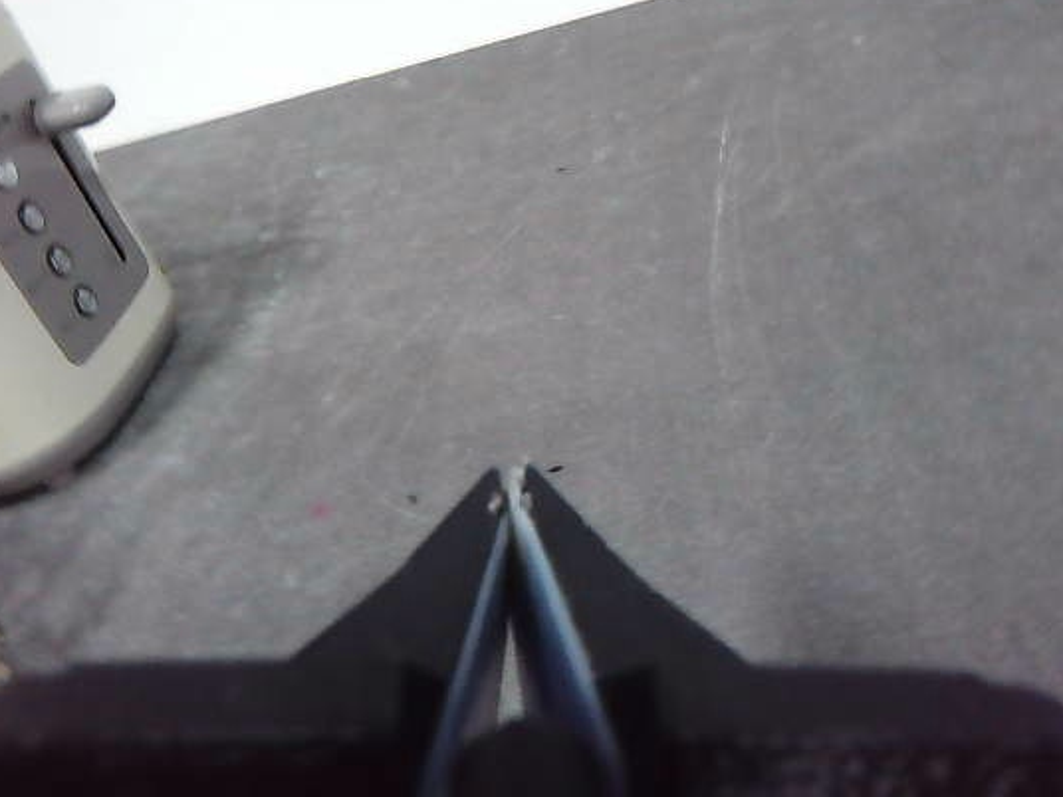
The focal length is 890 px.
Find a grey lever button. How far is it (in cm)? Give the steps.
Pixel: (76, 106)
Edge pixels: (37, 116), (113, 103)
Apparent size = √((113 - 37)² + (116 - 103)²) = 77 px
Physical size ≈ 3.1 cm
Distance = focal length × physical size / apparent size = 890 × 3.1 / 77 = 35.8 cm
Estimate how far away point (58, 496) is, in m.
0.384
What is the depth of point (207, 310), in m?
0.492
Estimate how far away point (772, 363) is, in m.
0.323
